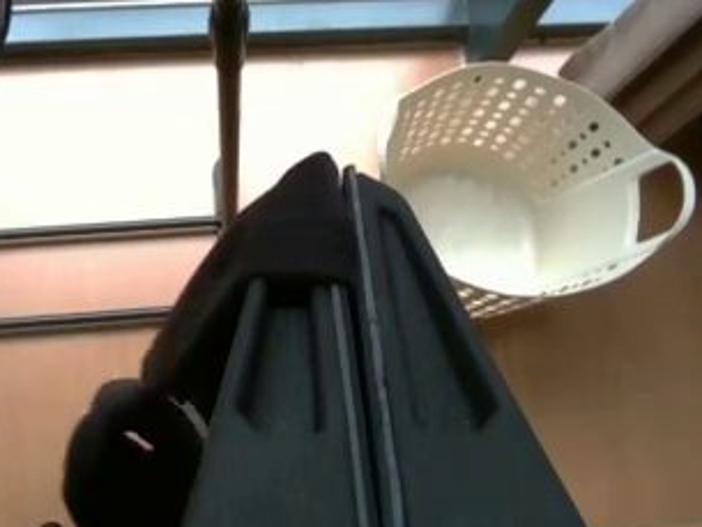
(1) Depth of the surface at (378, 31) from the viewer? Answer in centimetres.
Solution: Around 146 cm.
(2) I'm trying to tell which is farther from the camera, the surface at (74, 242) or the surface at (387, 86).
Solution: The surface at (387, 86).
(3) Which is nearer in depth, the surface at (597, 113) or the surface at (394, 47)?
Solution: The surface at (597, 113).
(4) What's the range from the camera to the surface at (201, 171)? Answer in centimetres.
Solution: Around 136 cm.
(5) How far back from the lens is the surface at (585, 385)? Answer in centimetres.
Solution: Around 138 cm.
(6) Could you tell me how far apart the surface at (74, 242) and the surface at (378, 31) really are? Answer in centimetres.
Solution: Around 71 cm.
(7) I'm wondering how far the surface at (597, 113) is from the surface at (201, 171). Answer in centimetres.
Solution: Around 68 cm.
